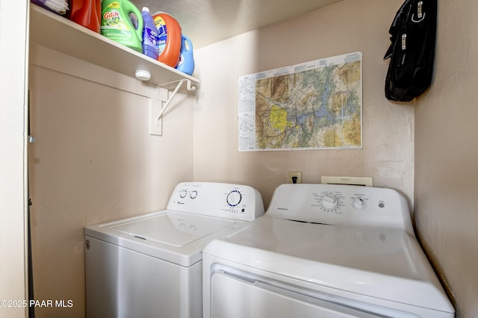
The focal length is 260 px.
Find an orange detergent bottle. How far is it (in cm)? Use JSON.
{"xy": [168, 38], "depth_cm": 136.8}
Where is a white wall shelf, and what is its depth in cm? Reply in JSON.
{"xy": [98, 49], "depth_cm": 115.4}
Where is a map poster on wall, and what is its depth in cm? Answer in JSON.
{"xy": [302, 106], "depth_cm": 149.6}
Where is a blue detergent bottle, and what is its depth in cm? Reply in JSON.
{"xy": [149, 35], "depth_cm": 131.6}
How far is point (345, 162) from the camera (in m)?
1.39
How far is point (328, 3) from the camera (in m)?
1.41
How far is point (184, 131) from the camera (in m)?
1.85
